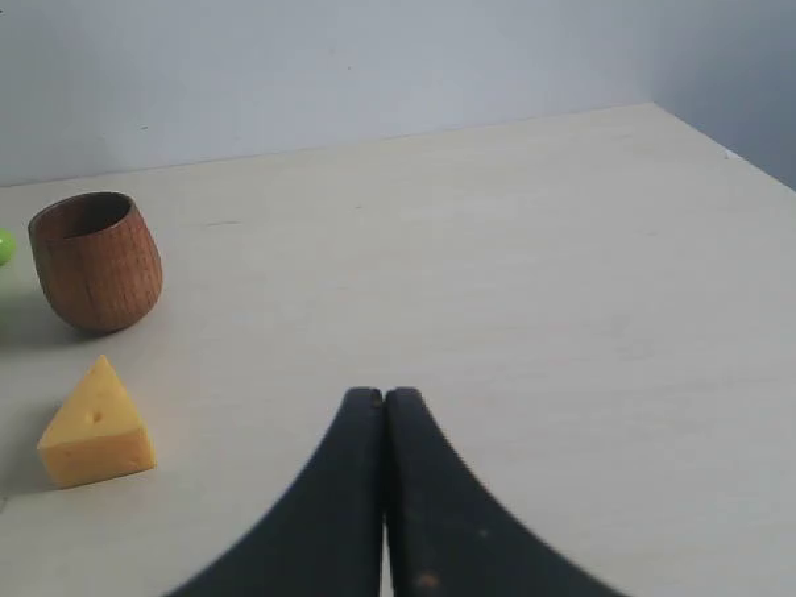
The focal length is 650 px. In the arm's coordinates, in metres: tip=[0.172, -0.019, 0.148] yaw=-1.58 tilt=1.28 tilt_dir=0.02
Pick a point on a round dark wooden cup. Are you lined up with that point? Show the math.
Round dark wooden cup: pixel (96, 261)
Spot straight below the gripper: below the image
Gap right in the image ~ -0.174 m
Gap up in the image ~ 0.230 m
Image right, in the arm's axes = (cos(yaw), sin(yaw)) = (cos(-1.58), sin(-1.58)) = (-0.009, -1.000)
Image up, in the arm's axes = (-sin(yaw), cos(yaw)) = (1.000, -0.009)
Move = gap right * image right + gap up * image up = -0.174 * (-0.009, -1.000) + 0.230 * (1.000, -0.009) = (0.232, 0.172) m
Target = tip + move = (0.172, -0.019) + (0.232, 0.172) = (0.404, 0.153) m
Length of the move = sqrt(0.232**2 + 0.172**2) = 0.289 m
Lined up (within 0.02 m)? 0.289 >= 0.02, so no
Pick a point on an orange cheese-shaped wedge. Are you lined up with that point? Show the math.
Orange cheese-shaped wedge: pixel (96, 426)
Spot straight below the gripper: below the image
Gap right in the image ~ -0.141 m
Gap up in the image ~ 0.122 m
Image right, in the arm's axes = (cos(yaw), sin(yaw)) = (cos(-1.58), sin(-1.58)) = (-0.009, -1.000)
Image up, in the arm's axes = (-sin(yaw), cos(yaw)) = (1.000, -0.009)
Move = gap right * image right + gap up * image up = -0.141 * (-0.009, -1.000) + 0.122 * (1.000, -0.009) = (0.123, 0.140) m
Target = tip + move = (0.172, -0.019) + (0.123, 0.140) = (0.295, 0.121) m
Length of the move = sqrt(0.123**2 + 0.140**2) = 0.186 m
Lined up (within 0.02 m)? 0.186 >= 0.02, so no
